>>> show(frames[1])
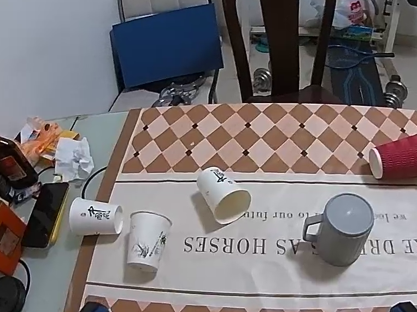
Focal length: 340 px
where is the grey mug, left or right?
right
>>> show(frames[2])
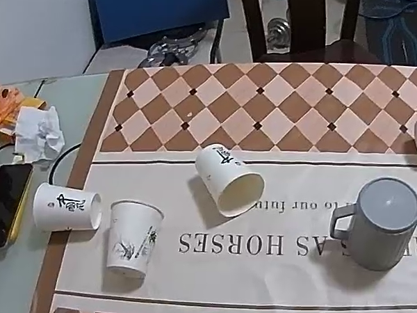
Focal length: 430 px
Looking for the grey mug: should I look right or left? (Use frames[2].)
right
